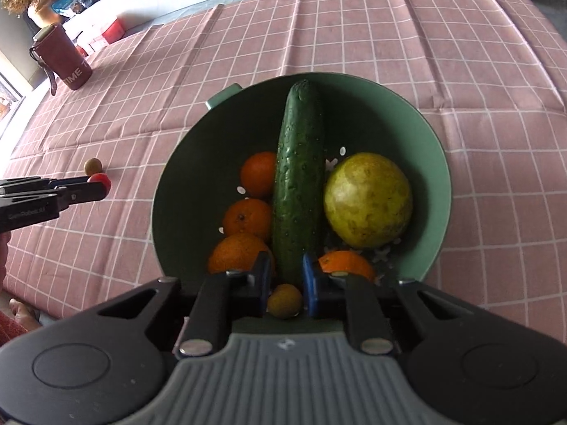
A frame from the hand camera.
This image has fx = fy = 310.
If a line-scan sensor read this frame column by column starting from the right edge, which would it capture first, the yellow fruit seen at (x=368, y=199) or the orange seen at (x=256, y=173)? the yellow fruit
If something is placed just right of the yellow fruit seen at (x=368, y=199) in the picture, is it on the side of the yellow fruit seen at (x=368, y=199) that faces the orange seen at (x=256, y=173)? no
